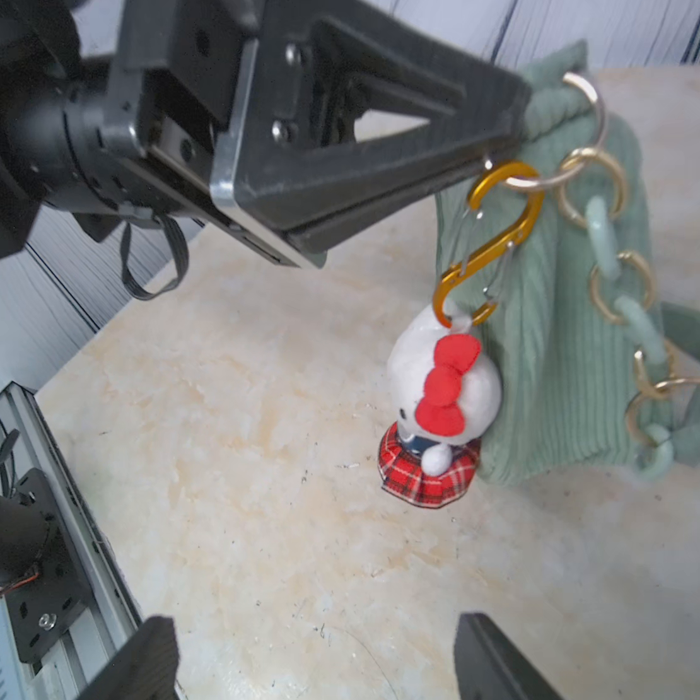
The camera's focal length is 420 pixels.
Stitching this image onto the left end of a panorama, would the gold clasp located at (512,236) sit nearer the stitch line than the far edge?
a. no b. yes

b

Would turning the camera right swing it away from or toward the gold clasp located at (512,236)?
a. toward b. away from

a

